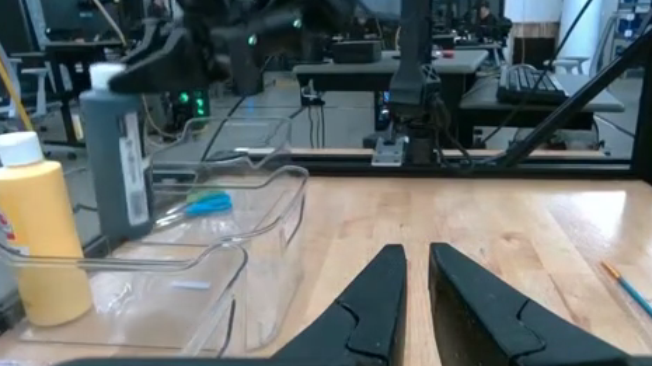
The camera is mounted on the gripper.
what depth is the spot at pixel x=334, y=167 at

roughly 78.6 centimeters

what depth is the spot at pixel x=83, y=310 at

roughly 43.6 centimeters

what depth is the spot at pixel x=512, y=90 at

roughly 100.2 centimeters

